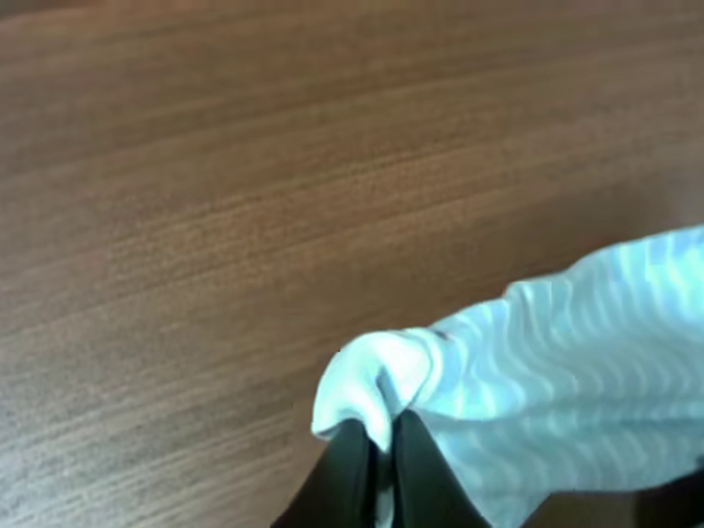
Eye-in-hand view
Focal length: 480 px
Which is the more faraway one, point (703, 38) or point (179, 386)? Point (703, 38) is further.
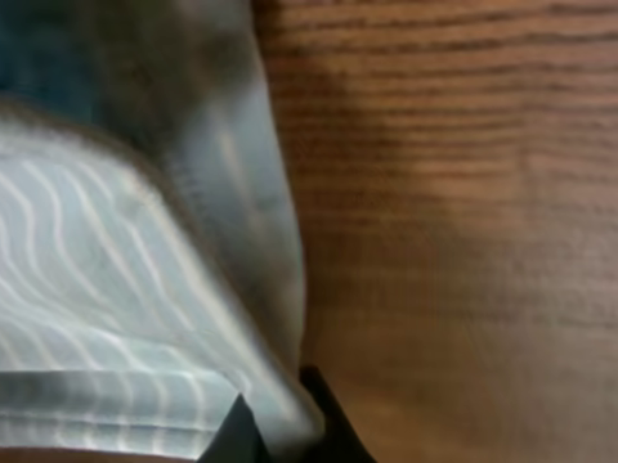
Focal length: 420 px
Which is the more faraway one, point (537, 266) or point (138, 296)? Point (138, 296) is further.
